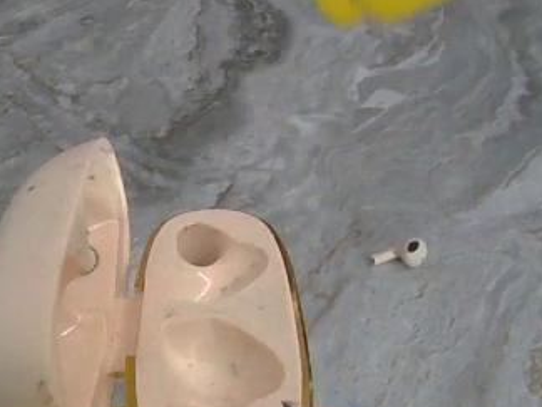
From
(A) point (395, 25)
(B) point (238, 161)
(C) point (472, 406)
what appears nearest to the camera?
(C) point (472, 406)

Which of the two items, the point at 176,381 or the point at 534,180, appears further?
the point at 534,180

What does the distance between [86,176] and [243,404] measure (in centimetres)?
3.4

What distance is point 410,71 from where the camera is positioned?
506 mm

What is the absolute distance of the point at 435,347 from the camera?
0.34 meters

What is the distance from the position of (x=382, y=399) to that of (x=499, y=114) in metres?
0.25

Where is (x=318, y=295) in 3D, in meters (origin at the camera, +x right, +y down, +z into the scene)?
(0.024, 0.048, 0.347)

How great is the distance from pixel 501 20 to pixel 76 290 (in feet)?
1.87

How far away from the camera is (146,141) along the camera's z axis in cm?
41.2

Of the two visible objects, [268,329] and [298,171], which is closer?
[268,329]

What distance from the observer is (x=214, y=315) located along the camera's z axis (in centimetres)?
8.1

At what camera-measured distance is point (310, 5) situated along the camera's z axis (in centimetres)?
55.7

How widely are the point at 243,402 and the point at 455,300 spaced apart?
0.30 metres

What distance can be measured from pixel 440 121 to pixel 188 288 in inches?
16.09

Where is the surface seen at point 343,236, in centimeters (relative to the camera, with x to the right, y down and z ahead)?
(4.0, 1.9, 37.9)

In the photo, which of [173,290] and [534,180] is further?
[534,180]

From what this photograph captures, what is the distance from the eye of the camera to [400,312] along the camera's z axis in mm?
348

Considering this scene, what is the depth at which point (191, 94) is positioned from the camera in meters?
0.45

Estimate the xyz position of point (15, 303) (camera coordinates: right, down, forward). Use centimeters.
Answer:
(-2.7, 1.1, 6.6)

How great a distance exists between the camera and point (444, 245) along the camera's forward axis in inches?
15.18

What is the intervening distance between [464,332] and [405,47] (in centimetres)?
26.2

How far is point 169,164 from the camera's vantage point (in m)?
0.40

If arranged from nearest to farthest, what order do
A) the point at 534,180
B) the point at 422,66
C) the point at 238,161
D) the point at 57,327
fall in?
1. the point at 57,327
2. the point at 238,161
3. the point at 534,180
4. the point at 422,66
